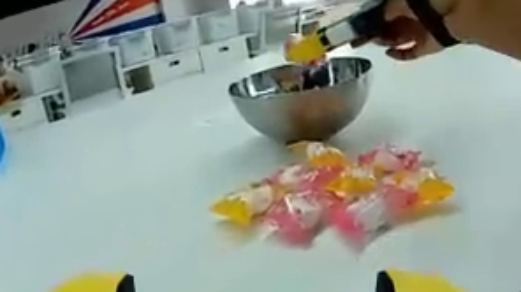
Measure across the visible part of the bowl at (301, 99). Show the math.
True size ≈ 16.1 cm
Edges: (239, 111), (368, 94)
Apparent size = √((368 - 239)² + (111 - 94)²) = 130 px
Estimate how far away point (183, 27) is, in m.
2.680
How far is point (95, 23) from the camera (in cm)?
547.0
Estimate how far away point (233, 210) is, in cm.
33.1
